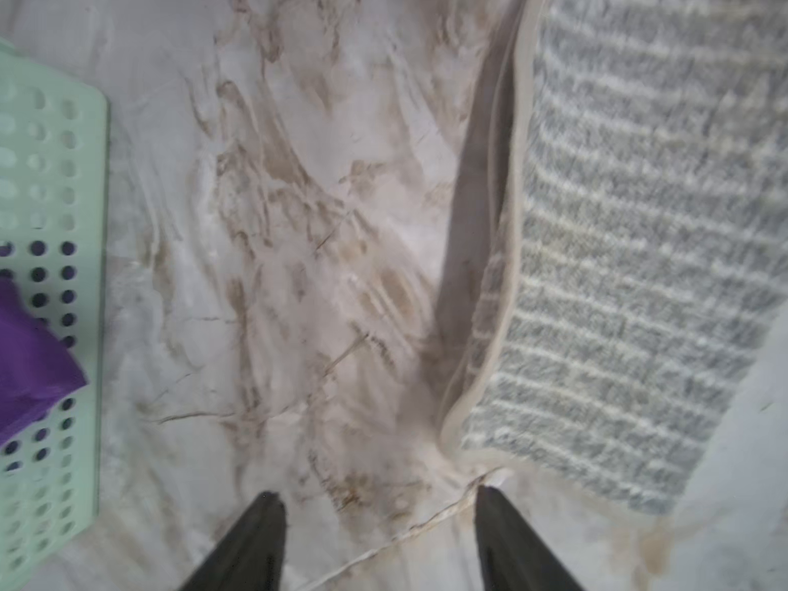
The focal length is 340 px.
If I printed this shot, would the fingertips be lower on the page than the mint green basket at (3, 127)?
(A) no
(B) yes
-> (B)
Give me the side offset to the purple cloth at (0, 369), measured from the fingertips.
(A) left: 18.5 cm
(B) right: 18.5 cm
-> (A)
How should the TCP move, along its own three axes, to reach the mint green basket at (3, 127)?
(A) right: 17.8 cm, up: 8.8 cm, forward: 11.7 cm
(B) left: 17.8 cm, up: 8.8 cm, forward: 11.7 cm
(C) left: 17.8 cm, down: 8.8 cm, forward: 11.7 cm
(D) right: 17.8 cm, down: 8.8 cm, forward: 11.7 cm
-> (B)
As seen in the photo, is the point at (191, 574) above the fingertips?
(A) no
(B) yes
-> (A)
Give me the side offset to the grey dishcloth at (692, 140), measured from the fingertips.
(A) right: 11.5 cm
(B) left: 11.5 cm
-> (A)
